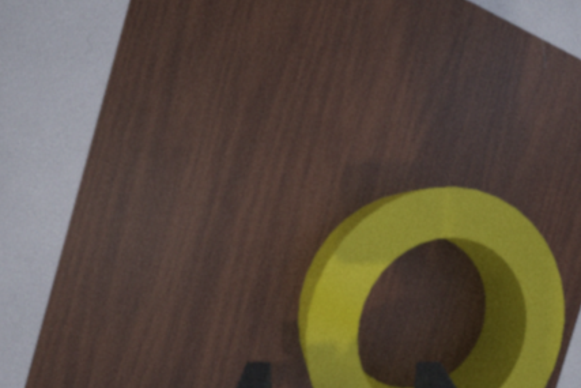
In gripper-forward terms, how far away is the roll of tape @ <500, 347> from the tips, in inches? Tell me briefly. Roughly 1.6 in ahead of the tips.
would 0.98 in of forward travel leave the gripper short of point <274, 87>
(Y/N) Y
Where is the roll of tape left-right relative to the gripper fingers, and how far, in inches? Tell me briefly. For the roll of tape: 3.0 in right.
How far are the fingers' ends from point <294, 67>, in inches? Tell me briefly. Something like 4.8 in.
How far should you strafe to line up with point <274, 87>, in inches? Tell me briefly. Just about 1.0 in left.
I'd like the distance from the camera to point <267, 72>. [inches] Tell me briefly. Roughly 4.8 in from the viewpoint.
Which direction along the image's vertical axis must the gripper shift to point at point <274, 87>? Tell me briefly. It's up.
